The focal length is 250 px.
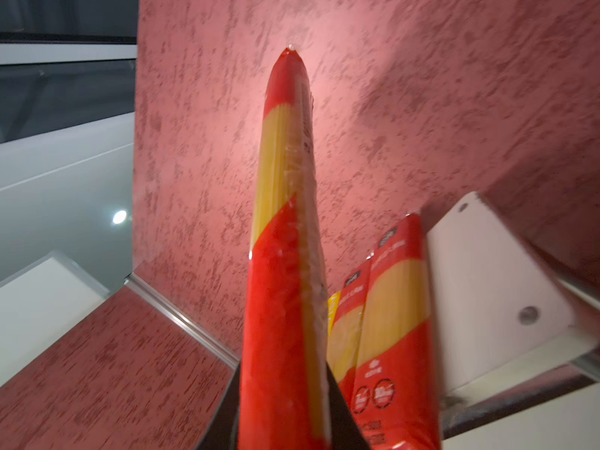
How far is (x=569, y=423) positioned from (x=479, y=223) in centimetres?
32.1

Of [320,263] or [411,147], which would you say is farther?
[411,147]

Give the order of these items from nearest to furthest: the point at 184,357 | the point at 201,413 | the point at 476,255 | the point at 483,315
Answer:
the point at 483,315
the point at 476,255
the point at 201,413
the point at 184,357

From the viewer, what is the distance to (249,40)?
38.5cm

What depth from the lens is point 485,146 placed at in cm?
36.4

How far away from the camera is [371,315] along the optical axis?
0.289m

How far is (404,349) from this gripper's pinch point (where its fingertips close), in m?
0.165

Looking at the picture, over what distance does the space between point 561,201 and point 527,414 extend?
0.298 meters

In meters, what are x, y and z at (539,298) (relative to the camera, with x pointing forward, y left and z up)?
(0.173, -0.147, -0.042)

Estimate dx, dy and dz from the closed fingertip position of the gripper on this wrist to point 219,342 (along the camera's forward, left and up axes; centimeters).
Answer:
(81.4, 28.6, -35.1)

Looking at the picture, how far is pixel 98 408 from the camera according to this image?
26.38 inches

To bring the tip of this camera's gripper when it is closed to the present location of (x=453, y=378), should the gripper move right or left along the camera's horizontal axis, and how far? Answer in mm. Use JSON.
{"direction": "right", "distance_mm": 117}

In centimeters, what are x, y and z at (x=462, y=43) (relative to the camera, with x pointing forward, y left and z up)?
(32.1, -19.5, 20.6)

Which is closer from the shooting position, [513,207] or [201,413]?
[513,207]

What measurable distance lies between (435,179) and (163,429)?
917 mm

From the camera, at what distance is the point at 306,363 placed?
60 millimetres

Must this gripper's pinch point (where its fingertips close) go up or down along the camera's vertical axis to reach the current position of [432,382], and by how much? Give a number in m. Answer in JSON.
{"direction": "down", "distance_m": 0.058}

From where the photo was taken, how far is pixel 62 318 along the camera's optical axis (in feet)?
2.483

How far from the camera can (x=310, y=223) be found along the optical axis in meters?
0.081

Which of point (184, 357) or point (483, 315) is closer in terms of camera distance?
point (483, 315)

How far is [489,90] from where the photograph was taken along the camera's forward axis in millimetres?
335

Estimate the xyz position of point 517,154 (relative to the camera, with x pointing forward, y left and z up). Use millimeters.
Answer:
(356, -281, 87)

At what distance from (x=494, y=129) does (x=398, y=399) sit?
1.107ft

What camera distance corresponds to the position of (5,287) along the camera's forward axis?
0.736 meters

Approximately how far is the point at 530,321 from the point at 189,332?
3.160 ft

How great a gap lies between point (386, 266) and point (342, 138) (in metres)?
0.202

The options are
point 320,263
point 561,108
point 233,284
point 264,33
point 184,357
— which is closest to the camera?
point 320,263
